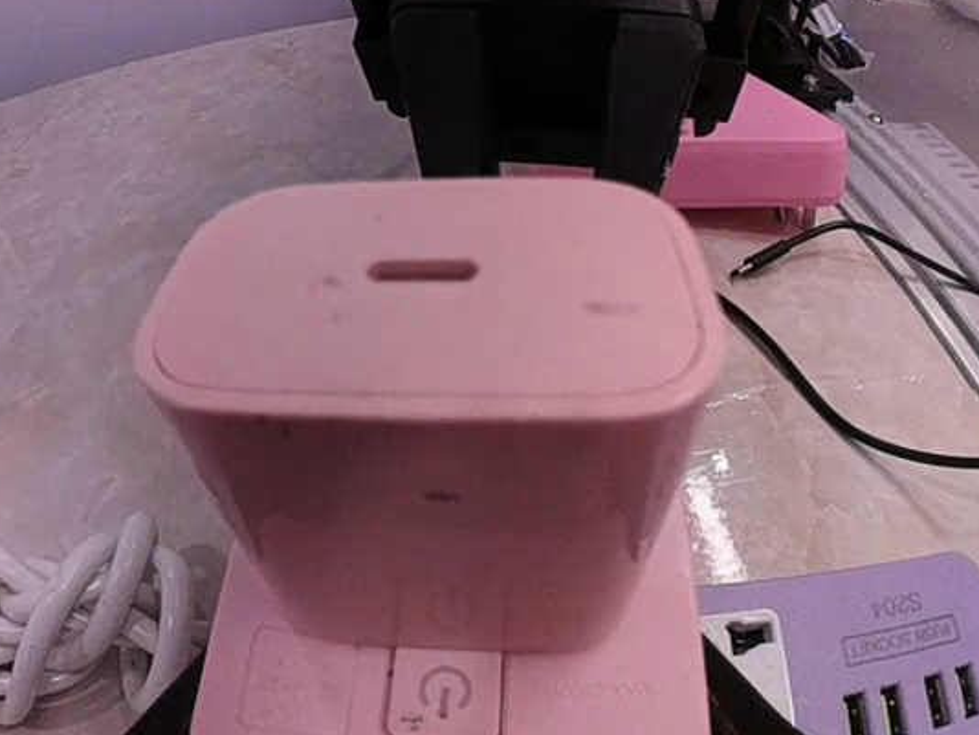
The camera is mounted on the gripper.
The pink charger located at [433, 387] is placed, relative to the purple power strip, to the left in this shot.
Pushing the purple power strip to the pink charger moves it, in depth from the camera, closer
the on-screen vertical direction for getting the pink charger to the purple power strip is down
